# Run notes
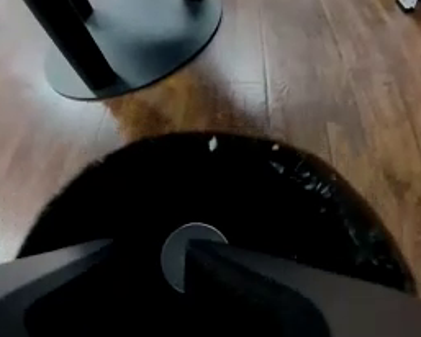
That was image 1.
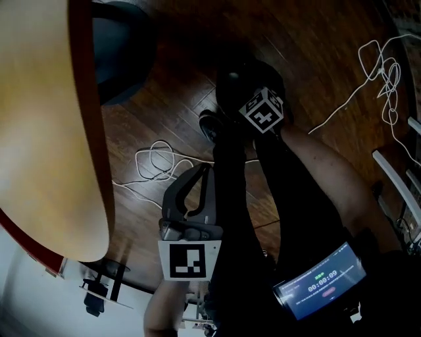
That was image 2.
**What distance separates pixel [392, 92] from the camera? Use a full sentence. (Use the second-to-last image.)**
Pixel [392, 92] sits 410 mm from the camera.

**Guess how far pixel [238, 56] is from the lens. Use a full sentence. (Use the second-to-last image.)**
The range from the camera to pixel [238, 56] is 490 mm.

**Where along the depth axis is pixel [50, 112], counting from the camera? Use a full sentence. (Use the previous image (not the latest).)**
Pixel [50, 112] sits 493 mm from the camera.

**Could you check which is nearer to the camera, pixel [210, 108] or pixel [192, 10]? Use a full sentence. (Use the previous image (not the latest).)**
Of pixel [210, 108] and pixel [192, 10], the lower depth value goes to pixel [210, 108].

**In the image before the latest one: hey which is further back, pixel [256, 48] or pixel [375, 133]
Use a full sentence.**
Comparing pixel [256, 48] with pixel [375, 133], the object at greater depth is pixel [256, 48].

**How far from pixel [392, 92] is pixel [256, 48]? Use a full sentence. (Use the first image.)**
The actual distance between pixel [256, 48] and pixel [392, 92] is close to 283 mm.

